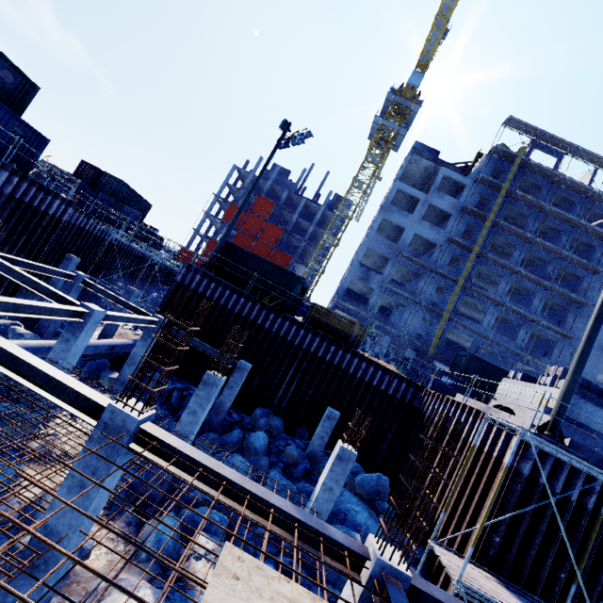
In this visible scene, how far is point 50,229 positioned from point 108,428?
18.9m

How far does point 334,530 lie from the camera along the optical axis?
201 inches

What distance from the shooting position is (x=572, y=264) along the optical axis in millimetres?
33500

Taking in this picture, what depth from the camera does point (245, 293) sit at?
17859 millimetres

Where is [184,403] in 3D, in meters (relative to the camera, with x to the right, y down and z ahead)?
(-5.99, 5.22, 15.40)

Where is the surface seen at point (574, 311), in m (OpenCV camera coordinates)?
(29.97, 1.09, 33.12)

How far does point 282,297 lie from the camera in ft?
62.0

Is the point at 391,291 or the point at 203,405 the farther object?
the point at 391,291

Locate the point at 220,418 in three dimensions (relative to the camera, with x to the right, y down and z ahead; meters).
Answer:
(-3.96, 5.71, 14.66)

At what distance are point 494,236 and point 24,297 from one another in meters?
43.0

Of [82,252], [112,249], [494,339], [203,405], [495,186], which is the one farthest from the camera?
[495,186]

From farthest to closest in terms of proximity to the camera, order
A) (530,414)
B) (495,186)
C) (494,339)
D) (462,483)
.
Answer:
1. (495,186)
2. (494,339)
3. (530,414)
4. (462,483)

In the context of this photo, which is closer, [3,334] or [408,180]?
[3,334]

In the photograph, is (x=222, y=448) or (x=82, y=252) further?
(x=82, y=252)

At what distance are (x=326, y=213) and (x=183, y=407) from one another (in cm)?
5268

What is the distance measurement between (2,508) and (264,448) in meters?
8.94

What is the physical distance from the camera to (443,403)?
47.3 feet

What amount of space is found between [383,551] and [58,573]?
17.6ft

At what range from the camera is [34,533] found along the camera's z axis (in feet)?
9.12

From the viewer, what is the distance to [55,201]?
57.2ft

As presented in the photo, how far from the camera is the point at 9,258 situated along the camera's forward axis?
1223 cm

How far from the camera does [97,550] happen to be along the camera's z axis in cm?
784

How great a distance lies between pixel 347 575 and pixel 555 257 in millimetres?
40996
